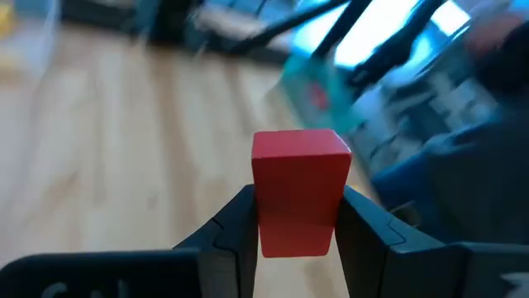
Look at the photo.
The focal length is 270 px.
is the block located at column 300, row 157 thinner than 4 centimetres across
Yes
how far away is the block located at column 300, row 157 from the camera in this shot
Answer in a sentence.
It's about 7.9 centimetres away.
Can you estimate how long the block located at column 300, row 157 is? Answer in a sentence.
It's about 5.0 centimetres long.
